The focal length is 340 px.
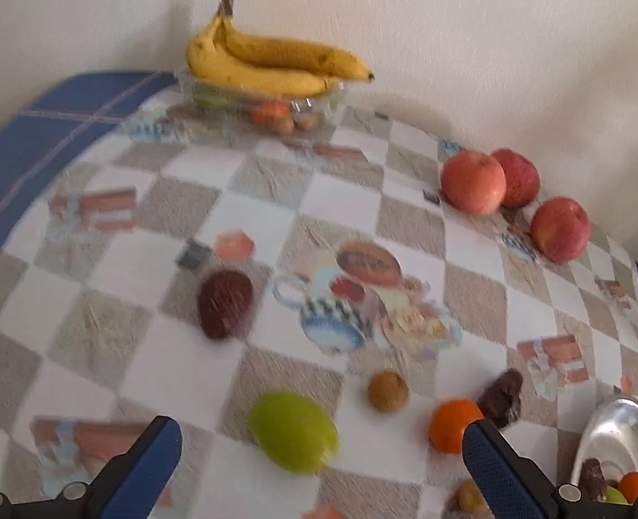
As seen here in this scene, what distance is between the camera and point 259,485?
0.16m

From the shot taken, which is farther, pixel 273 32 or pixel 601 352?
pixel 273 32

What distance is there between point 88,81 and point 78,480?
0.59m

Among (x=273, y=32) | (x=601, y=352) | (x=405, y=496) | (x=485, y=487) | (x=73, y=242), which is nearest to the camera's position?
(x=485, y=487)

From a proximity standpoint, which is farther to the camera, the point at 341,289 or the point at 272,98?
the point at 272,98

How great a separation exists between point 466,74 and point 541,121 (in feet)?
0.42

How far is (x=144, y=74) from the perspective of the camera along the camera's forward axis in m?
0.44

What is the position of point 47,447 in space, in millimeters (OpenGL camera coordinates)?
(-169, -105, -133)

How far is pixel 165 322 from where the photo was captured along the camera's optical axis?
8.12 inches

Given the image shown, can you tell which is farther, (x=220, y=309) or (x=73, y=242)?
(x=73, y=242)

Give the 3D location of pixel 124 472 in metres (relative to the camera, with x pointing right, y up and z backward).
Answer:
(-0.051, -0.052, -0.063)

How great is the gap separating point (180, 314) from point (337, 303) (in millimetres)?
110

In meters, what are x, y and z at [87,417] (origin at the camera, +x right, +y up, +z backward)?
(-0.143, -0.089, -0.154)

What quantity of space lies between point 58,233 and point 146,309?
0.12 metres

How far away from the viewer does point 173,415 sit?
6.70 inches

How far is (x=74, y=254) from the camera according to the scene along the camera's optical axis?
0.22 meters

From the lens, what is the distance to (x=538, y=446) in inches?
7.84

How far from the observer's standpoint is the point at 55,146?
0.30m

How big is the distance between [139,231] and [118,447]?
0.537 feet

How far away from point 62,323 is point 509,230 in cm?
44.6

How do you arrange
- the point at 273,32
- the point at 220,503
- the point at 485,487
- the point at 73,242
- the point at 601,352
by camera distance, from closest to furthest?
the point at 485,487, the point at 220,503, the point at 73,242, the point at 601,352, the point at 273,32

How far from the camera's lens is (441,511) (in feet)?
0.53

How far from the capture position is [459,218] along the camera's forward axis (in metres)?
0.34
